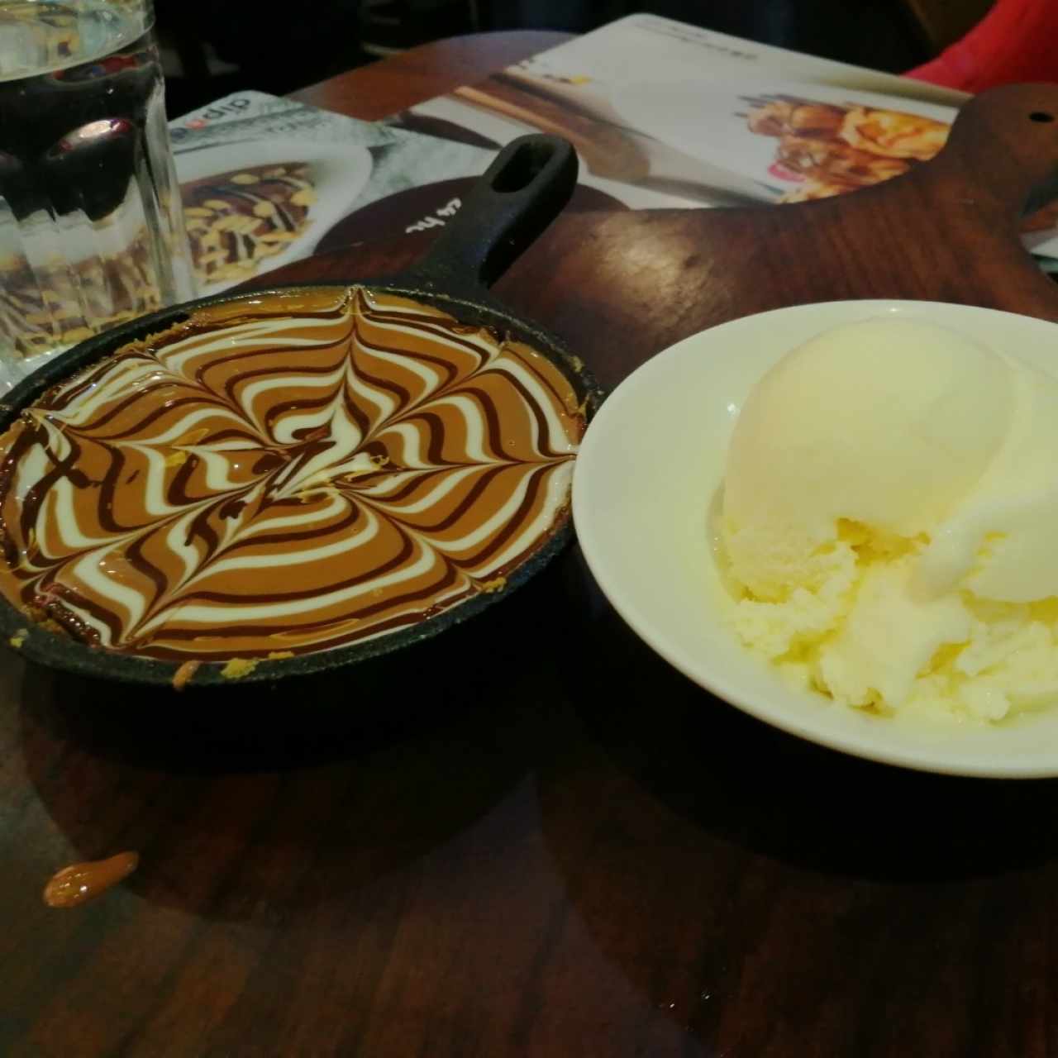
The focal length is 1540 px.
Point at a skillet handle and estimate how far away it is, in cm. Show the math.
Location: (502, 215)
Edges: (431, 287), (567, 143)
Apparent size = √((567 - 431)² + (287 - 143)²) = 198 px
Physical size ≈ 5.5 cm
Distance = focal length × physical size / apparent size = 1540 × 5.5 / 198 = 42.8 cm
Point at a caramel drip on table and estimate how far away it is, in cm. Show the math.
Location: (88, 879)
Edges: (45, 898), (139, 858)
Apparent size = √((139 - 45)² + (898 - 858)²) = 102 px
Physical size ≈ 2.1 cm
Distance = focal length × physical size / apparent size = 1540 × 2.1 / 102 = 31.7 cm
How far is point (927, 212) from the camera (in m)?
0.49
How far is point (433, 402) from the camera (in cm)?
39.3
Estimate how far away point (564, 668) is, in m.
0.35
